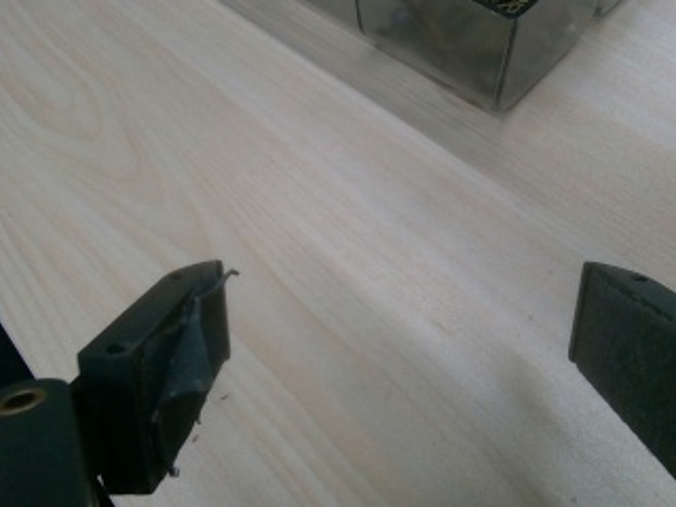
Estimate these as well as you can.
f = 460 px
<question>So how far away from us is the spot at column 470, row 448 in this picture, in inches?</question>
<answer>5 in</answer>
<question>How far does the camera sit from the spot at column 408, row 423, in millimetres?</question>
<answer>122 mm</answer>
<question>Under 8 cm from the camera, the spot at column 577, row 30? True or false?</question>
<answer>False</answer>
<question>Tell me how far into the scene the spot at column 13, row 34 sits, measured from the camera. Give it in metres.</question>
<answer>0.22 m</answer>
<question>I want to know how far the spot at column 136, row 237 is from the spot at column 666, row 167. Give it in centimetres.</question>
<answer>18 cm</answer>
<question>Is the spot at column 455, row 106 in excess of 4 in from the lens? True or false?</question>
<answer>True</answer>
